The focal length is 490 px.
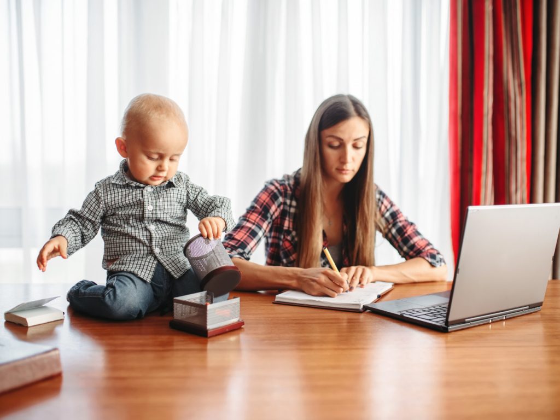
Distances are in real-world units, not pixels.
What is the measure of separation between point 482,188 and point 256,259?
1236 millimetres

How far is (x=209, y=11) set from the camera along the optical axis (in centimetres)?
241

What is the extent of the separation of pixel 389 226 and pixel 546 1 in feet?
5.23

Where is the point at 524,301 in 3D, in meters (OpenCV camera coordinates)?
(0.56, 0.21, 1.12)

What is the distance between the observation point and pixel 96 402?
644mm

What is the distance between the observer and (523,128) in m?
2.53

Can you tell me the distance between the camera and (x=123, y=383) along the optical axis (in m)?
0.70

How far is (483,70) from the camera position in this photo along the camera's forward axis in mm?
2508

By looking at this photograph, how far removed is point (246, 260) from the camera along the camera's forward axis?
1.56 meters

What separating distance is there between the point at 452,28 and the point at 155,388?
7.99 ft

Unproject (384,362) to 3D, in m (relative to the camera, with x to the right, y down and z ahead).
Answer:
(0.17, 0.25, 0.80)

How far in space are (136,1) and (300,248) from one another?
1.52m

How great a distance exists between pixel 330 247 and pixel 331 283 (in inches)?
23.7

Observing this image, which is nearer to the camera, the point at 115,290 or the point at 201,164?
the point at 115,290

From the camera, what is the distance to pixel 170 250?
1152mm

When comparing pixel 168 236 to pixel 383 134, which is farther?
pixel 383 134

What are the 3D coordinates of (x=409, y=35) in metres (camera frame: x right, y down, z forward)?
(0.68, -0.92, 2.57)

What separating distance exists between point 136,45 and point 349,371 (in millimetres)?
2111

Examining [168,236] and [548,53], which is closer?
[168,236]

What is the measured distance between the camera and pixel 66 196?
2.39m

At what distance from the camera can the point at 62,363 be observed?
775mm
